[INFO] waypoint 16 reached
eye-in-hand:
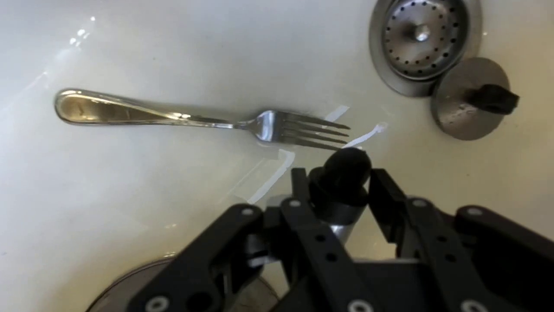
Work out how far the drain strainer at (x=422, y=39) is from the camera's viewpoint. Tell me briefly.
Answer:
I'd say 28 cm.
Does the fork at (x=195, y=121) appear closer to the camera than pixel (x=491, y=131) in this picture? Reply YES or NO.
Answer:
YES.
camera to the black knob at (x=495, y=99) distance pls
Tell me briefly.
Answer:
I'd say 26 cm.
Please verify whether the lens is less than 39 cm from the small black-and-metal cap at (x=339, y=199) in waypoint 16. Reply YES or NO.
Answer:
YES.
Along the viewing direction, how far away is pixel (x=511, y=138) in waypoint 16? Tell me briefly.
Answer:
About 32 cm from the camera.
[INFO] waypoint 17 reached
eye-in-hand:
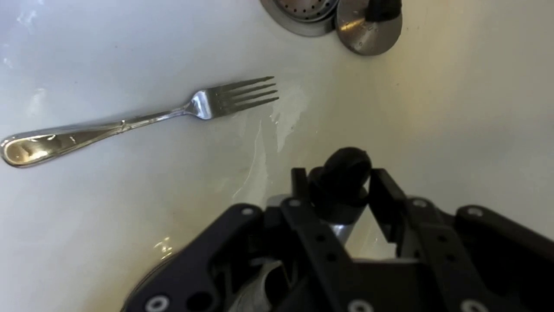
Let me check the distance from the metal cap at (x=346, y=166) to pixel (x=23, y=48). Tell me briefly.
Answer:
~24 cm
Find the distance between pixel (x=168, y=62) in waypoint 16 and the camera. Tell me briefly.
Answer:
Maybe 23 cm.
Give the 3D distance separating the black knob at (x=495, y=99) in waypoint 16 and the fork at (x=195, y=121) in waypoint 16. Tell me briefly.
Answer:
It comes to 24 cm.
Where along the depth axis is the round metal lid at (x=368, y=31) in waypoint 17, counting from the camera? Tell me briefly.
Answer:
Looks like 32 cm.
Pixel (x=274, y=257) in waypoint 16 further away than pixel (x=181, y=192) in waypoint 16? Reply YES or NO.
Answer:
NO.
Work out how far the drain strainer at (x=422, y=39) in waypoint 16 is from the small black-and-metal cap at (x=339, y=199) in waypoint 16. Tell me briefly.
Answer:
It's about 20 cm.
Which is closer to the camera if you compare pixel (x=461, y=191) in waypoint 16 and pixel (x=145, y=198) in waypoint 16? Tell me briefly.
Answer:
Pixel (x=145, y=198) in waypoint 16 is nearer.
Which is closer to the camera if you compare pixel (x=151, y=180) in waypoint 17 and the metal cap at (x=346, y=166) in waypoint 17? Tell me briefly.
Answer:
The metal cap at (x=346, y=166) in waypoint 17 is closest.
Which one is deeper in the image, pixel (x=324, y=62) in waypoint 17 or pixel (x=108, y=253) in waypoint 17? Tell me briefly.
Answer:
Pixel (x=324, y=62) in waypoint 17, it's more distant.
